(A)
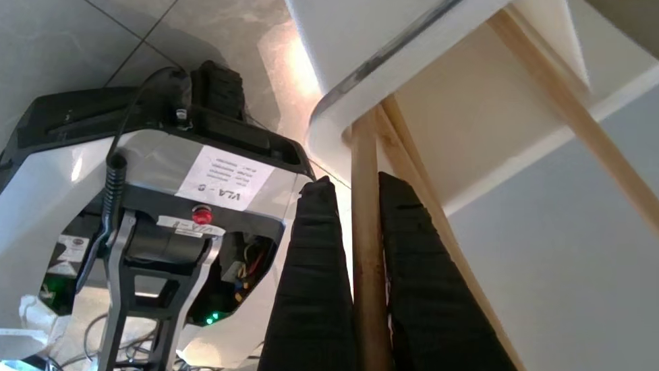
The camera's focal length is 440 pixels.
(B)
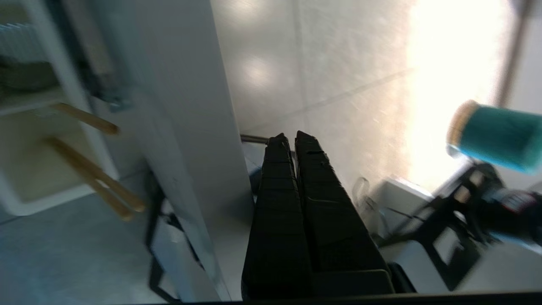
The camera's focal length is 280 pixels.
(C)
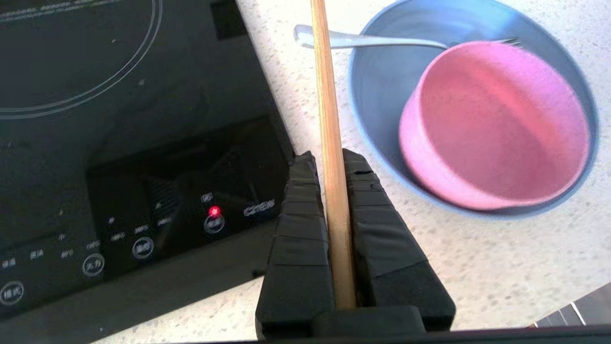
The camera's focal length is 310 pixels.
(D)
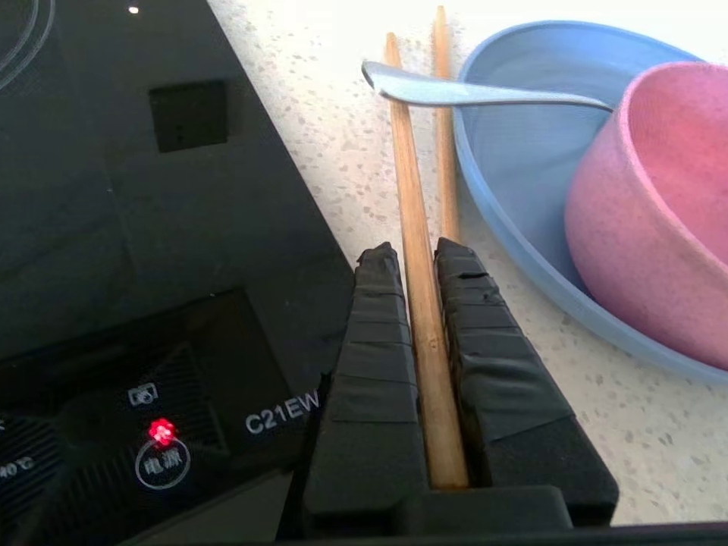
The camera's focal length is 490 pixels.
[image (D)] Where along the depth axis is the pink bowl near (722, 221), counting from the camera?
19.7 centimetres
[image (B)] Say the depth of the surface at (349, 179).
143.8 centimetres
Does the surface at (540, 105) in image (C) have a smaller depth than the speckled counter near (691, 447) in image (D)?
No
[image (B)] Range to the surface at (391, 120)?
144.6 centimetres
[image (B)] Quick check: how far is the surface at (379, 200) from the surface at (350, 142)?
59.0 centimetres
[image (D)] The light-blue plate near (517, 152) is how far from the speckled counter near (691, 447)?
13.0 centimetres
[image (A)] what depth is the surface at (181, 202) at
59.3 centimetres
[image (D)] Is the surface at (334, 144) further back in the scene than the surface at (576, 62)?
No
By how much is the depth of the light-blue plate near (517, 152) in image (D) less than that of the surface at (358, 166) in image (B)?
122.6 centimetres
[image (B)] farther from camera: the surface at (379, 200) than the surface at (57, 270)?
Yes
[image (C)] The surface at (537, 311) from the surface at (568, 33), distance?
25.5 centimetres
